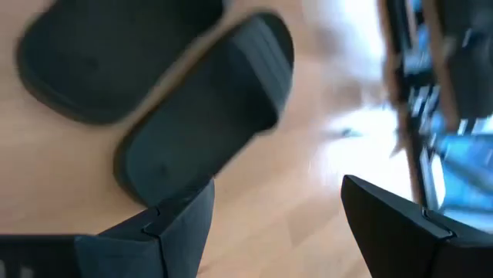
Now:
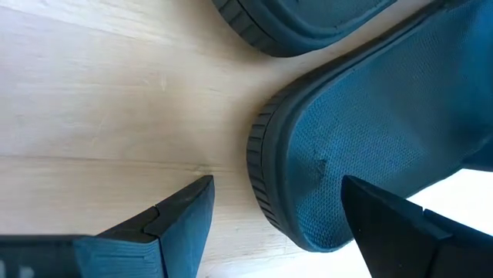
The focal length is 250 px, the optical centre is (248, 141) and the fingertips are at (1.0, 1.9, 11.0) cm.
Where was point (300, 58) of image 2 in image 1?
[125, 121]
